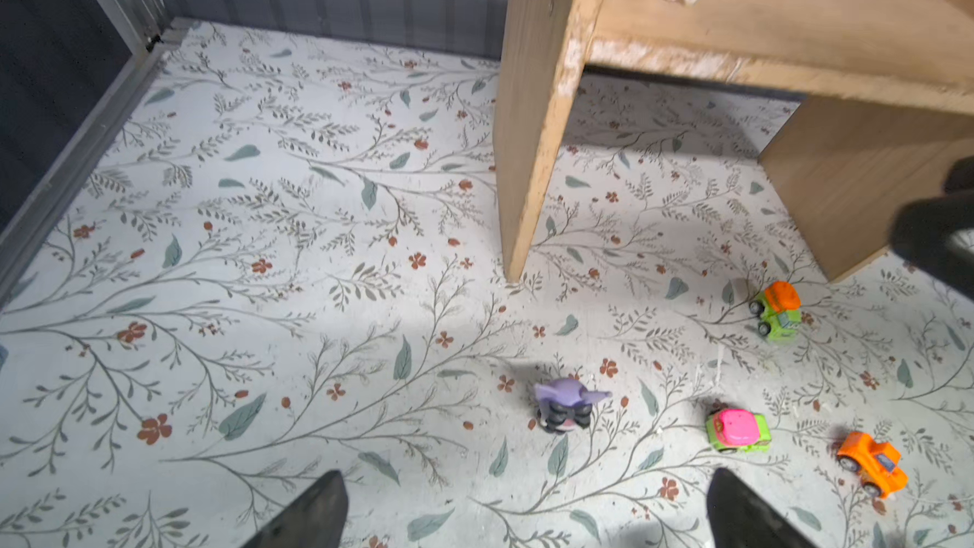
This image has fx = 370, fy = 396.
Suppose you drive the end effector forward by 61 millimetres. Would you still come up short of the lilac-backed figurine at pixel (564, 397)?
[A] No [B] Yes
=> B
How much further along its pointing direction must the tool tip go to reach the level of the small orange car at pixel (867, 458)?
[A] 232 millimetres [B] 147 millimetres [C] 94 millimetres
=> B
sideways offset the small orange car at pixel (867, 458) vs gripper
[A] left by 288 millimetres [B] right by 288 millimetres
=> B
